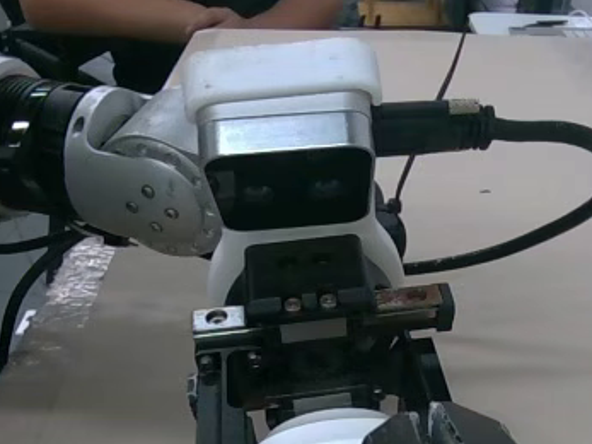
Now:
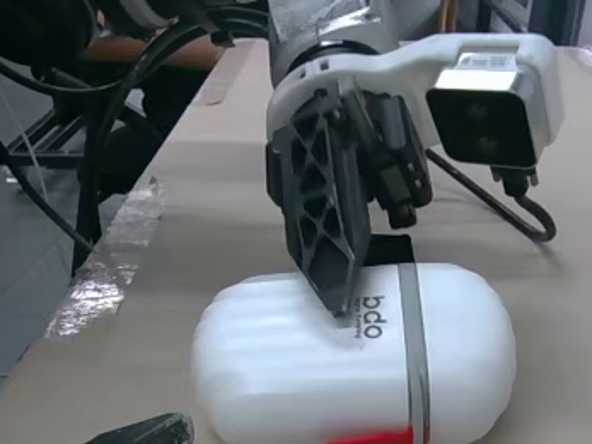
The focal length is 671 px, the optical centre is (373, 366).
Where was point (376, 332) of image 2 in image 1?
out of view
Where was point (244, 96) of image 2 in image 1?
hidden
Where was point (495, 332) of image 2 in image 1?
out of view
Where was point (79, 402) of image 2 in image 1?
out of view
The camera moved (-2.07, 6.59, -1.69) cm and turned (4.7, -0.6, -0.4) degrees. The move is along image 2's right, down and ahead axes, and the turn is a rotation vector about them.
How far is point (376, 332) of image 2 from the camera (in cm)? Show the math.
In image 1: out of view, so can't triangulate
Estimated depth: about 21.5 cm
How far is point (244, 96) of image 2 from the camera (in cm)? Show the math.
In image 1: hidden, so can't triangulate
Estimated depth: about 55.3 cm
